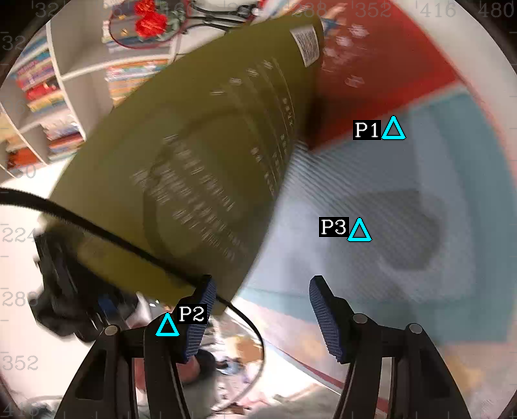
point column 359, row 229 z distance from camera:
0.14 m
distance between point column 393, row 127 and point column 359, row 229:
0.08 m
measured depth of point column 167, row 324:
0.07 m
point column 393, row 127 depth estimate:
0.09 m
